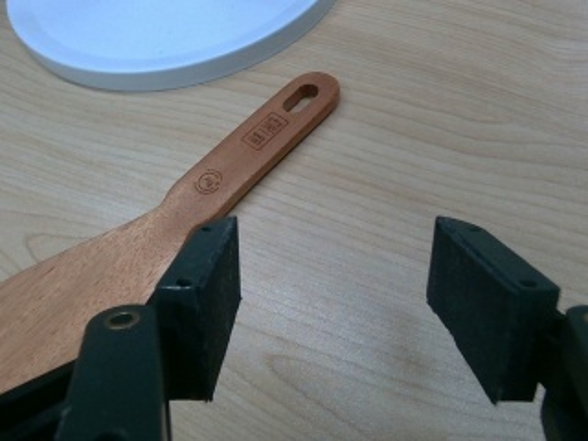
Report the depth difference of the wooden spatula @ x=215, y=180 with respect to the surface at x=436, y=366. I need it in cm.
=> 3.4 centimeters.
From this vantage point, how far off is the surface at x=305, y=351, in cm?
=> 13.6 centimeters.
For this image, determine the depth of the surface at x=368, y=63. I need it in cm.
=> 19.7 centimeters.
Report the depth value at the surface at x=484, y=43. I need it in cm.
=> 19.5 centimeters.
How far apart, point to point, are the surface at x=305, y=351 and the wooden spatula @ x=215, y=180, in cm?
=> 7.5 centimeters.
